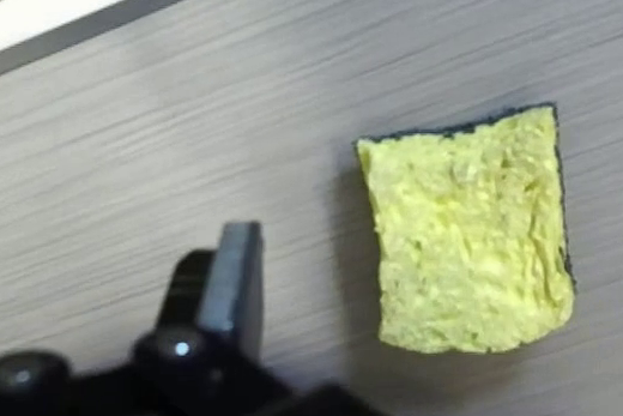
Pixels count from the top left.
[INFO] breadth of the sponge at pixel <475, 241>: 49 mm
